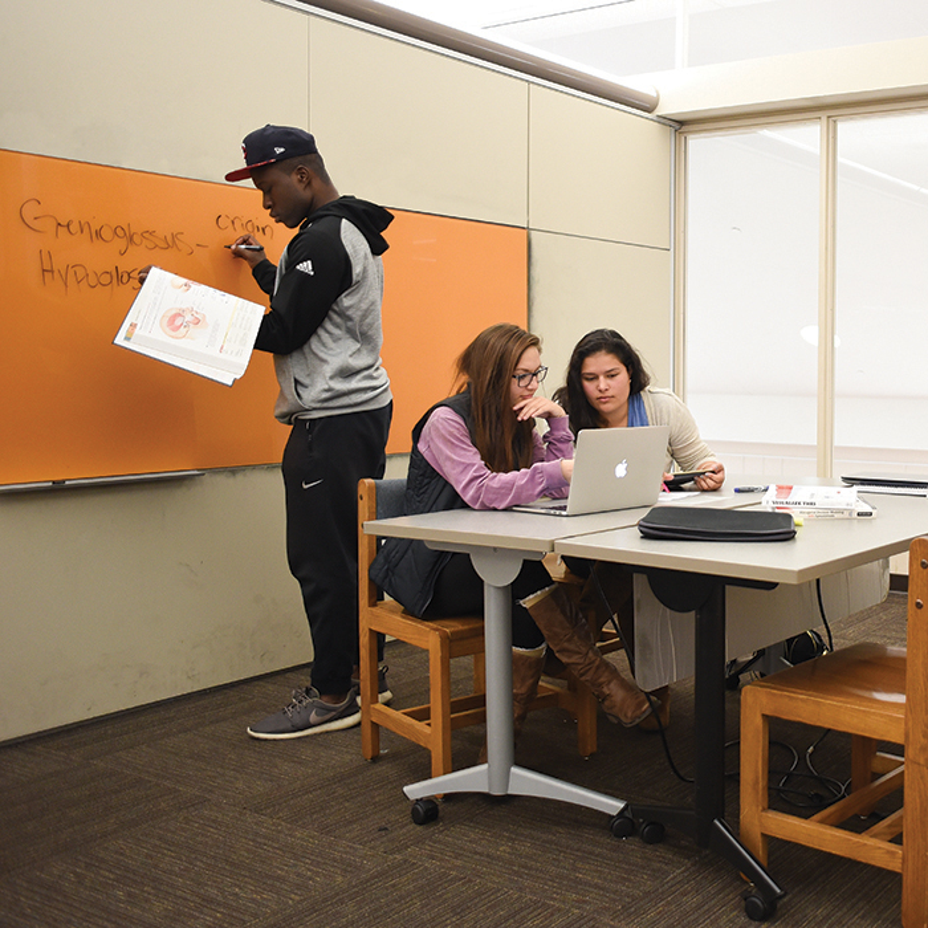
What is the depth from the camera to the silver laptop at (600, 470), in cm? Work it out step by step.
Edge pixels: (514, 508), (656, 502)
Physical span across the view ≈ 35.4 cm
Span in pixels = √((656 - 514)² + (508 - 502)²) = 142 px
Focal length ≈ 1010 px
Depth = focal length · physical span / span in pixels = 1010 · 35.4 / 142 = 251.8 cm
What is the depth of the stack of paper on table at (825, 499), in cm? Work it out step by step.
Edge pixels: (762, 505), (874, 509)
Physical span across the view ≈ 27.8 cm
Span in pixels = √((874 - 762)² + (509 - 505)²) = 112 px
Depth = focal length · physical span / span in pixels = 1010 · 27.8 / 112 = 250.7 cm
